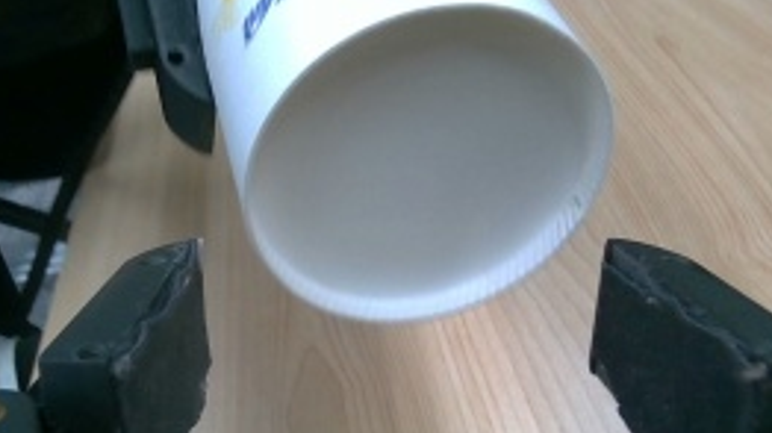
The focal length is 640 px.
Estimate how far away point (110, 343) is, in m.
0.07
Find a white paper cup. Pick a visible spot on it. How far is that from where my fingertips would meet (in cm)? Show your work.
Where the fingertips would meet: pixel (400, 287), depth: about 11.2 cm
White paper cup: pixel (413, 101), depth: about 8.7 cm
Ahead = object depth - fingertip depth = 8.7 - 11.2 = -2.5 cm
Right of the fingertips: about 0.0 cm
Down from the fingertips: about -2.7 cm
Straight-line distance = sqrt(ahead^2 + right^2 + down^2) = sqrt((-2.5)^2 + 0.0^2 + (-2.7)^2) = 3.7 cm
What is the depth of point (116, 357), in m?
0.06
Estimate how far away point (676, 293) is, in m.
0.08
